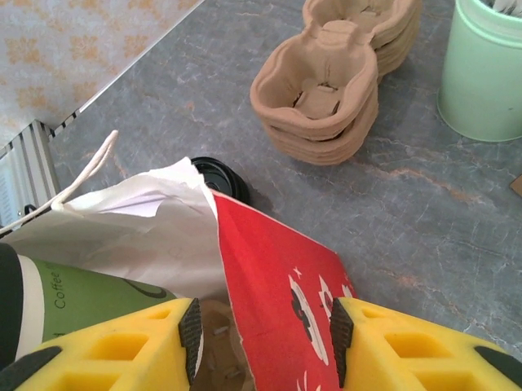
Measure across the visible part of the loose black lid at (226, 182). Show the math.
Actual span ≈ 8.2 cm
Endpoints: (192, 159), (250, 198)
Apparent span = sqrt((250 - 192)^2 + (198 - 159)^2) = 70 px
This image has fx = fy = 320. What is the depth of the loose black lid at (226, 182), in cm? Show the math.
Distance from the camera = focal length * actual span / apparent span = 320 * 8.2 / 70 = 37.5 cm
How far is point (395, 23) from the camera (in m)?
0.28
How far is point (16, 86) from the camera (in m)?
0.58
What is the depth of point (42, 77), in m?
0.59
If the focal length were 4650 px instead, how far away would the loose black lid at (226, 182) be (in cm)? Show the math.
Distance from the camera = focal length * actual span / apparent span = 4650 * 8.2 / 70 = 544.7 cm
